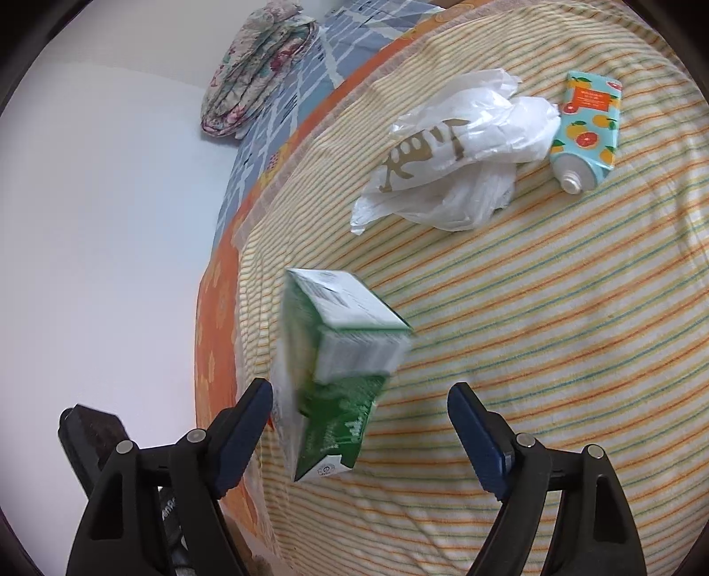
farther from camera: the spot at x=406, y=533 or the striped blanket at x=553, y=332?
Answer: spot at x=406, y=533
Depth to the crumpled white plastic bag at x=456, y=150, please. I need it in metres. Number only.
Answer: 0.084
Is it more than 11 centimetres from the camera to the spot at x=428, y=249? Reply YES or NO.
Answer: YES.
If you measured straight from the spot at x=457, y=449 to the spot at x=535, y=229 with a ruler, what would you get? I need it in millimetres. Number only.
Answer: 113
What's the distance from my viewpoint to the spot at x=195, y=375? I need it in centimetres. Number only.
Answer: 70.3
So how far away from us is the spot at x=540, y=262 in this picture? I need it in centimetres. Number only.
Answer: 10.2
